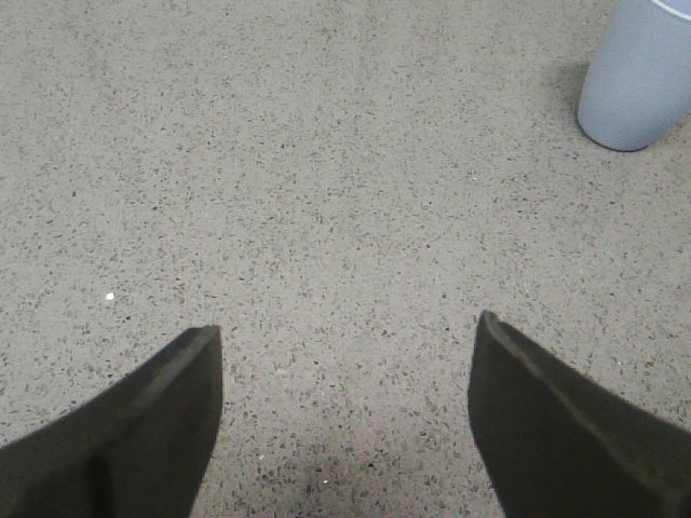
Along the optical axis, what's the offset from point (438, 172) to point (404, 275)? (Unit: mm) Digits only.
-45
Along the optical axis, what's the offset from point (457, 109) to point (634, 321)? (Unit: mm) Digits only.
-86
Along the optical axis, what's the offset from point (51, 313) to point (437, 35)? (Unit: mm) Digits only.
153
